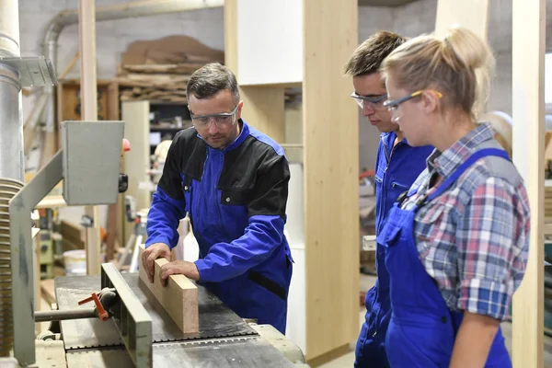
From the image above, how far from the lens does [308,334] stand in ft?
11.9

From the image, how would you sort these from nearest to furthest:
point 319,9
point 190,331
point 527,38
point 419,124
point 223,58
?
point 419,124 < point 190,331 < point 527,38 < point 319,9 < point 223,58

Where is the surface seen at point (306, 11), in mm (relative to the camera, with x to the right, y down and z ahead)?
(170, -949, 3451)

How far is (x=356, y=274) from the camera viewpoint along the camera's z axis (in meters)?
3.85

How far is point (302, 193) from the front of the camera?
3.83 meters

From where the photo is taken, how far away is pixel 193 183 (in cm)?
211

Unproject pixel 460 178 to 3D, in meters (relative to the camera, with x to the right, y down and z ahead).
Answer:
(0.34, -0.01, 1.15)

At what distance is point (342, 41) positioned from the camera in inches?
144

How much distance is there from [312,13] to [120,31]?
385cm

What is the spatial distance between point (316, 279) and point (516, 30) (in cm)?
181

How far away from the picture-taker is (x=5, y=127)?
71.8 inches

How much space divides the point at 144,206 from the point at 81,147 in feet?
17.9

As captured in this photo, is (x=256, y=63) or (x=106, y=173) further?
(x=256, y=63)

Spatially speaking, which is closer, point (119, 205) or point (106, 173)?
point (106, 173)

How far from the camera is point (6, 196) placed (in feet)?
4.48

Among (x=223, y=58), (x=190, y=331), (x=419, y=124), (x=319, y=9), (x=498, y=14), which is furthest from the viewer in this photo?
(x=223, y=58)

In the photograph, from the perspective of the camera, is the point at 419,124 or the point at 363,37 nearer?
the point at 419,124

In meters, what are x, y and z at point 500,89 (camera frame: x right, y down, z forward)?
(2.09, -0.88, 5.86)

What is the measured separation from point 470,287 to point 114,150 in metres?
0.71

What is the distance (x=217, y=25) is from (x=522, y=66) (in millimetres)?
5087

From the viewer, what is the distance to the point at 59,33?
6.54 meters

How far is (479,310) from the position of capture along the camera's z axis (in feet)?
3.60

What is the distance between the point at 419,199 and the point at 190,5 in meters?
4.77
